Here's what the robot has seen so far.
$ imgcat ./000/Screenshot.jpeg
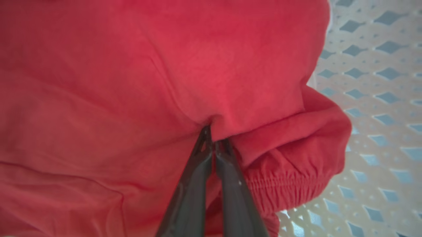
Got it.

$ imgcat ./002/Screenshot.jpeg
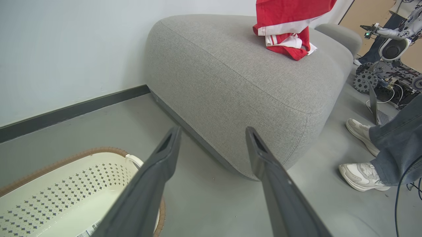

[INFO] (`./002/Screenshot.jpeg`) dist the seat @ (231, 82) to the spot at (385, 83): 1917 mm
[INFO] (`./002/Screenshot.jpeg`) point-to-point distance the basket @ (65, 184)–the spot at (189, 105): 333 mm
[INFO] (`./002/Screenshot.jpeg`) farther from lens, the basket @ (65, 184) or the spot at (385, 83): The spot at (385, 83)
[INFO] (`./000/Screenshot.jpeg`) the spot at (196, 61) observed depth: 89 mm
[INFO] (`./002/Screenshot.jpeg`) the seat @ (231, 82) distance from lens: 359 mm
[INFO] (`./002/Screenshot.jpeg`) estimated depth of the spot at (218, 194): 510 mm
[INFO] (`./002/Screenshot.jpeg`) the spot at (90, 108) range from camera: 558 mm
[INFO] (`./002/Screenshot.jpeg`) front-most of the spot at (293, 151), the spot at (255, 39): The spot at (293, 151)
